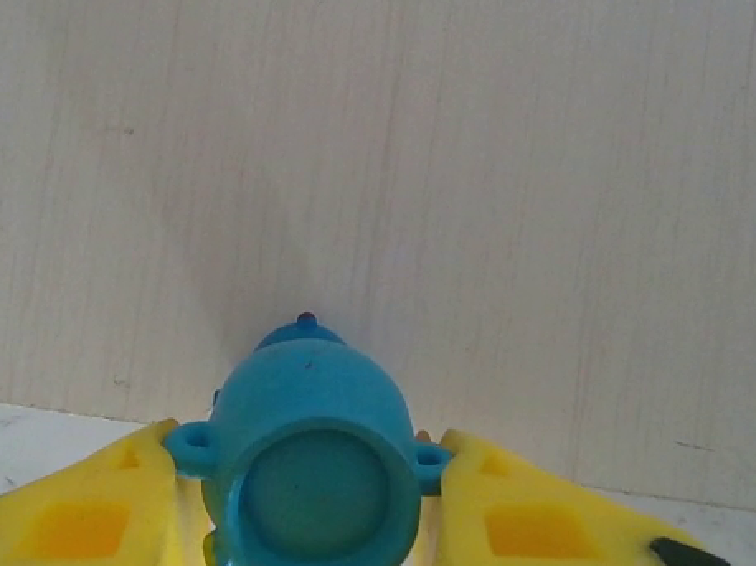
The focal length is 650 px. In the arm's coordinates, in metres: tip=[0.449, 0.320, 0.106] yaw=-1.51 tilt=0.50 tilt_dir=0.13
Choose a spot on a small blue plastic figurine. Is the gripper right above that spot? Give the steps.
Small blue plastic figurine: at (316, 471)
Where the gripper would land: (307, 467)
Gap right in the image ≈ 0.001 m
Gap up in the image ≈ 0.003 m
Image right, in the arm's axes = (cos(yaw), sin(yaw)) = (cos(-1.51), sin(-1.51)) = (0.061, -0.998)
Image up, in the arm's axes = (-sin(yaw), cos(yaw)) = (0.998, 0.061)
Move = gap right × image right + gap up × image up = 0.001 × (0.061, -0.998) + 0.003 × (0.998, 0.061) = (0.003, -0.001) m
Target = tip + move = (0.449, 0.320) + (0.003, -0.001) = (0.452, 0.319) m
Length of the move = √(0.003² + (-0.001)²) = 0.003 m
Lined up (within 0.02 m)? 0.003 < 0.02, so yes
